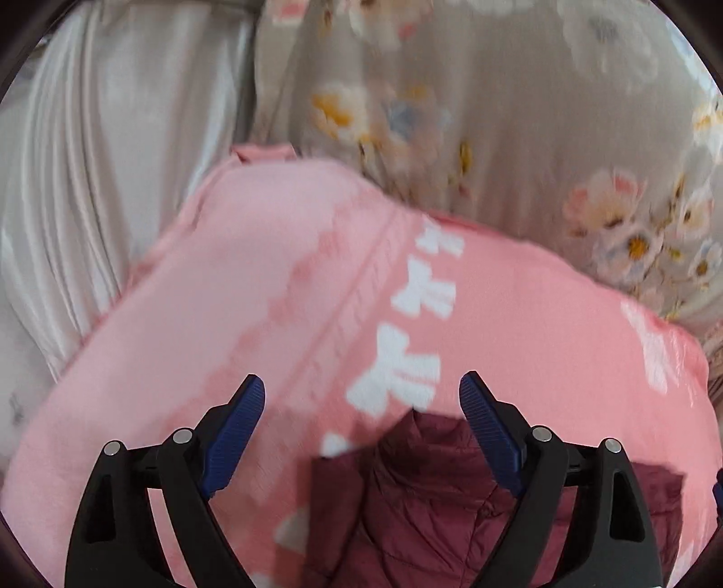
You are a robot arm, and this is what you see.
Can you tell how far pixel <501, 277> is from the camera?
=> About 457 mm.
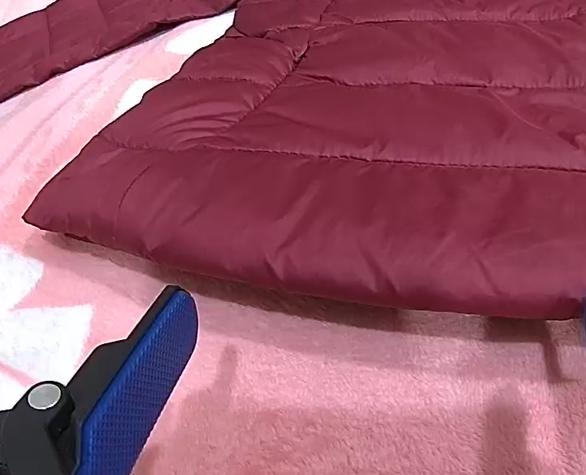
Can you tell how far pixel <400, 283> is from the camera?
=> About 131 mm.
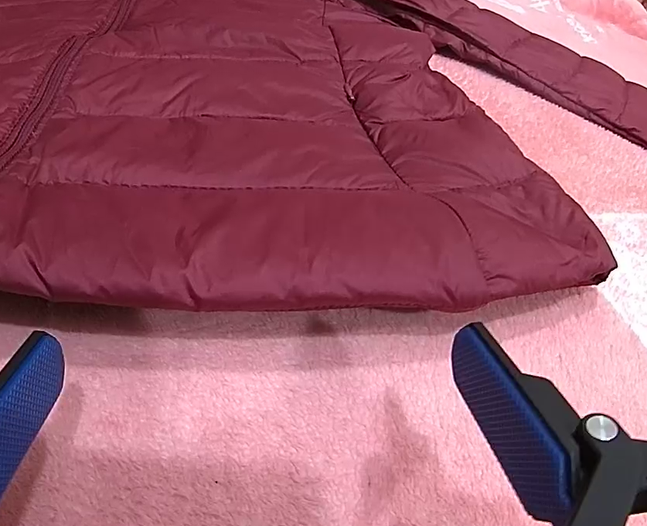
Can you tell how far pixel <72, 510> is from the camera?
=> About 111 mm.
